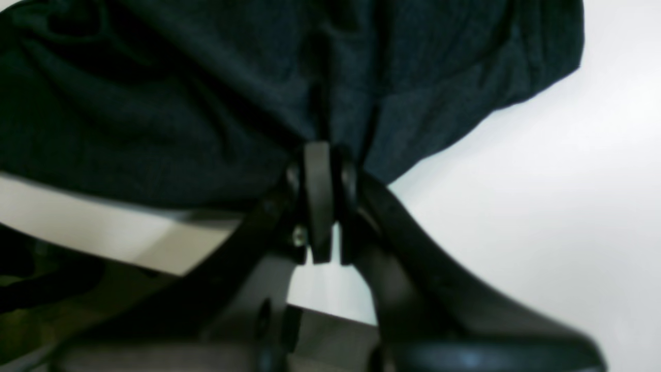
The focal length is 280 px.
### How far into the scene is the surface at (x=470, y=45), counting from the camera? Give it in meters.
0.137m

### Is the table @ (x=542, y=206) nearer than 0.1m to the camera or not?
nope

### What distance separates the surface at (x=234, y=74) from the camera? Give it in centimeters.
13.3cm

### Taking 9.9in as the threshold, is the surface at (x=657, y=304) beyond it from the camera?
nope

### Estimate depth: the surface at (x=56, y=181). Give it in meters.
0.149m

